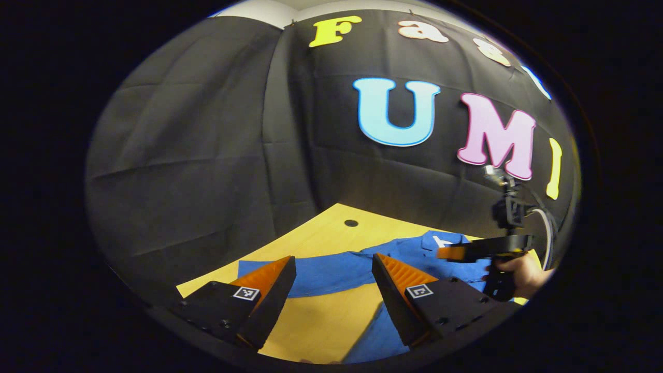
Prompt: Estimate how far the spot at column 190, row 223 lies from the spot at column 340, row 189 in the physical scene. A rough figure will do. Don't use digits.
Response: seventy-three centimetres

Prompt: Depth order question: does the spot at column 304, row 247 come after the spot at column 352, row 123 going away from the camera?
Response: no

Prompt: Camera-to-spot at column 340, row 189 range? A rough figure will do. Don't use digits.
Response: eighty-one centimetres

